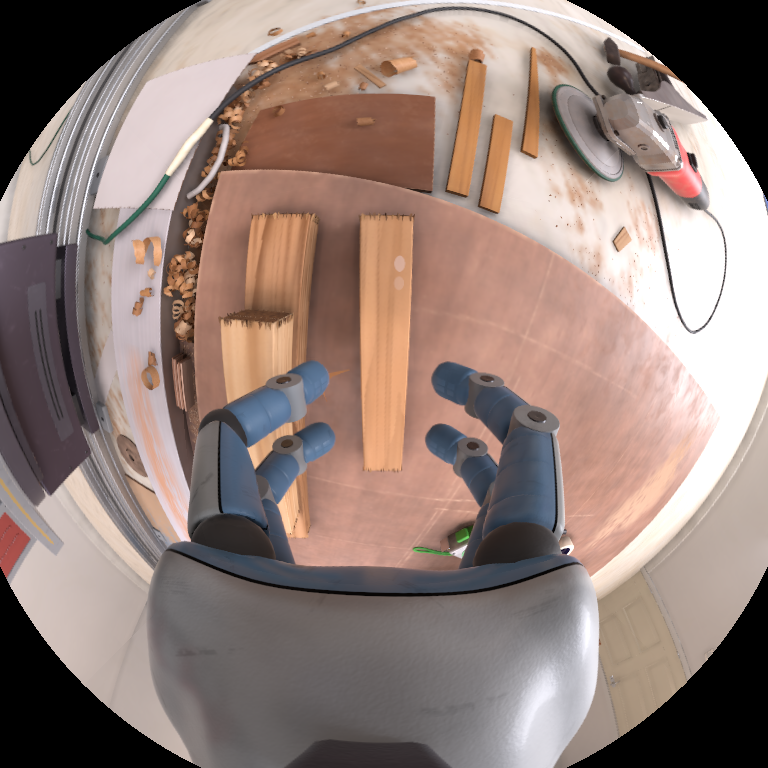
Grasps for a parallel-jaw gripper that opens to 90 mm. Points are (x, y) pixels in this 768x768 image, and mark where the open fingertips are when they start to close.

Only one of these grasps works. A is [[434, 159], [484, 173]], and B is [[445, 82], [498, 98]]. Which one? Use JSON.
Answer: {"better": "B", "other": "off_balance"}

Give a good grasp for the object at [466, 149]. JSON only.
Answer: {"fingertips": [[451, 95], [490, 110]]}

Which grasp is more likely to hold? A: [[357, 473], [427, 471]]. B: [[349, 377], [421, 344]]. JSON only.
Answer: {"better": "B", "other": "misses"}

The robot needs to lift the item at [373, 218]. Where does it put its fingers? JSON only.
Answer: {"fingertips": [[349, 355], [419, 356]]}

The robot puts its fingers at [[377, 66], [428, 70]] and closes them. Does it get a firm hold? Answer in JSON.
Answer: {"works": false, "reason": "blocked"}

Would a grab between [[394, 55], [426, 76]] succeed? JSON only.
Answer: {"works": true}

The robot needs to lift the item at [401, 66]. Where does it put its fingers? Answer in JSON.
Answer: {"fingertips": [[377, 82], [432, 61]]}

